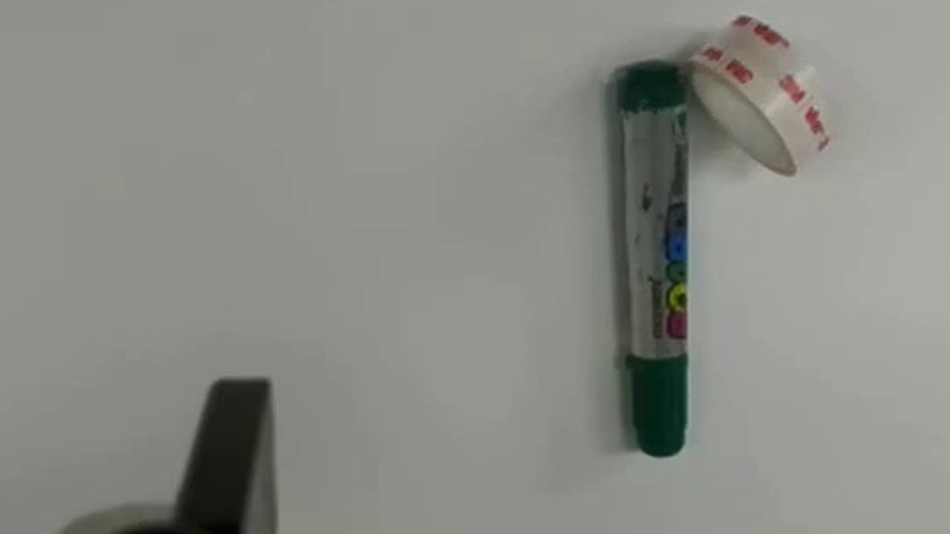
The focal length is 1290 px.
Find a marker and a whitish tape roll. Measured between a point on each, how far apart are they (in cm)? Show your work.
Marker: at (649, 92), depth ≈ 36.0 cm
Whitish tape roll: at (751, 74), depth ≈ 34.4 cm
Difference across the image ≈ 2.4 cm
Depth difference = 36.0 - 34.4 = 1.6 cm
Total distance = √(difference across the image² + depth difference²) = √(2.4² + 1.6²) = 2.9 cm
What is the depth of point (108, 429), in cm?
37.1
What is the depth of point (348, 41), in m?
0.358
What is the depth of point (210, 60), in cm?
35.2
